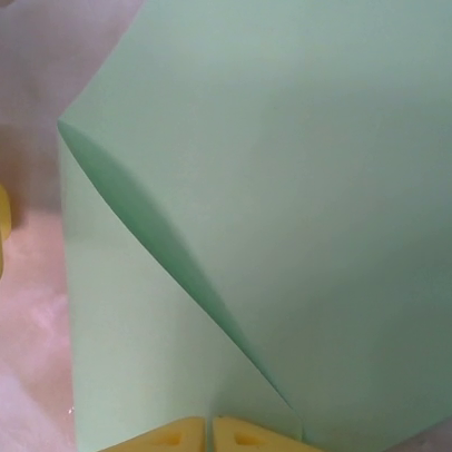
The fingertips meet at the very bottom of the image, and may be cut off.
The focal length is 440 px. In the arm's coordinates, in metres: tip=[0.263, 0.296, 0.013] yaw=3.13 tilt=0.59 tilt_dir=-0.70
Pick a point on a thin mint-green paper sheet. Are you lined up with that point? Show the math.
Thin mint-green paper sheet: pixel (314, 188)
Where the gripper would land: (218, 430)
Error right in the image ≈ 0.020 m
Error up in the image ≈ 0.052 m
Image right, in the arm's axes = (cos(yaw), sin(yaw)) = (cos(3.13), sin(3.13)) = (-1.000, 0.012)
Image up, in the arm's axes = (-sin(yaw), cos(yaw)) = (-0.012, -1.000)
Move = error right × image right + error up × image up = 0.020 × (-1.000, 0.012) + 0.052 × (-0.012, -1.000) = (-0.021, -0.052) m
New position = tip + move = (0.263, 0.296) + (-0.021, -0.052) = (0.242, 0.244) m
Length of the move = √((-0.021)² + (-0.052)²) = 0.056 m
Lined up (within 0.02 m)? 0.056 ≥ 0.02, so no
